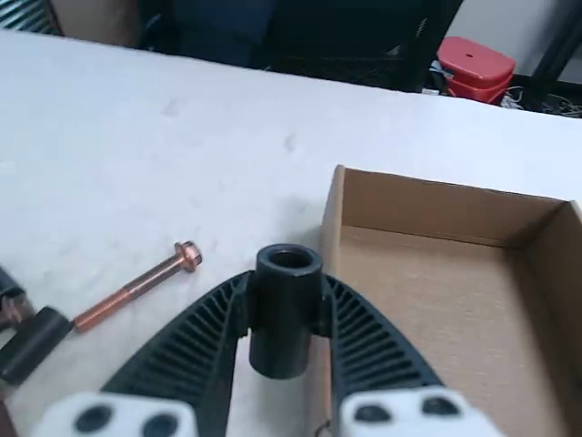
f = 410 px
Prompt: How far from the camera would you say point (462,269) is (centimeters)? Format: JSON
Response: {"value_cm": 26.9}

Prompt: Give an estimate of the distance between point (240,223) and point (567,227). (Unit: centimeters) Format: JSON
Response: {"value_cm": 20.5}

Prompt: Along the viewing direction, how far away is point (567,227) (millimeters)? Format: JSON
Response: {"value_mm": 251}

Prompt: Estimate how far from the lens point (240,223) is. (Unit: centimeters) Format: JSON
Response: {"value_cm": 27.7}

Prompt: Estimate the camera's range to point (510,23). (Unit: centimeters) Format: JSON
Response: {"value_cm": 166.1}

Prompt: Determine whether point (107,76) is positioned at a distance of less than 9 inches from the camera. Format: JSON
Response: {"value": false}

